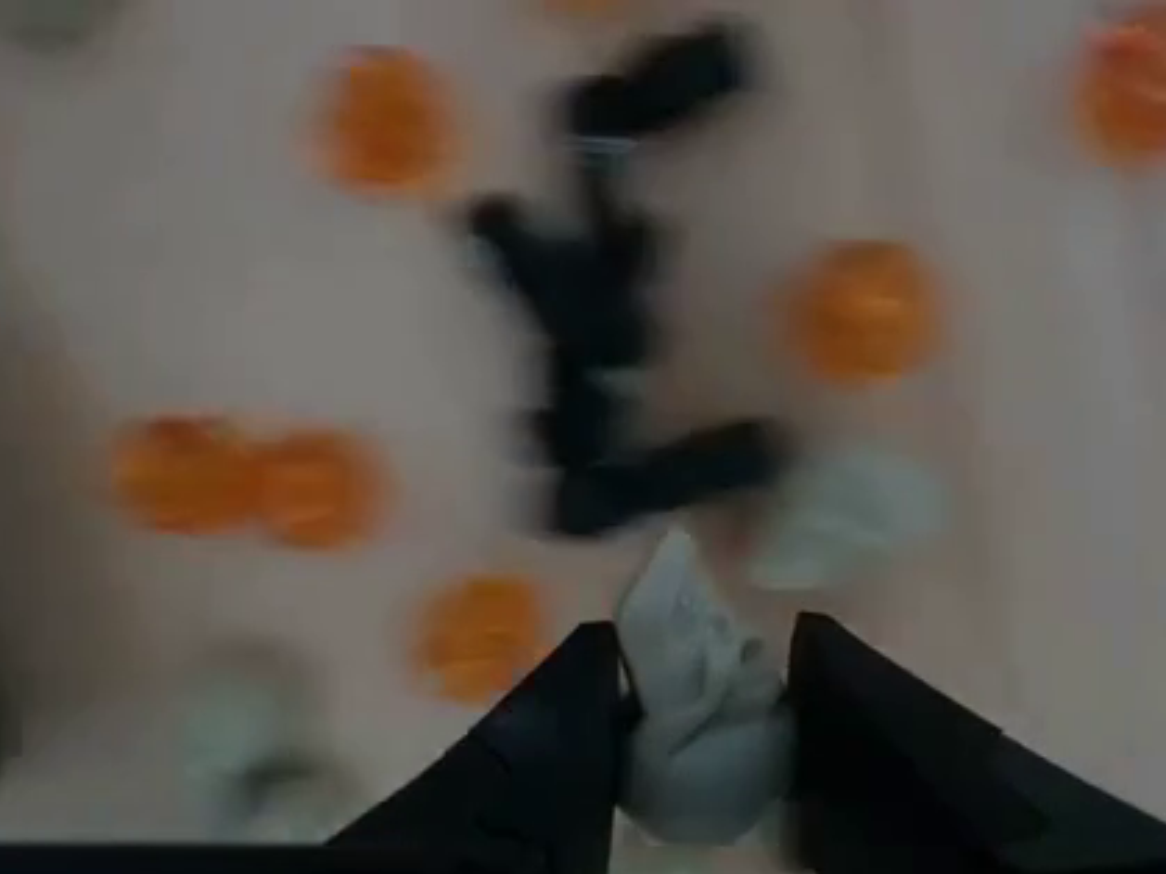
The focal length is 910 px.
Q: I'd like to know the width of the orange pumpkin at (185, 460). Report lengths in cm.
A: 2.5 centimeters
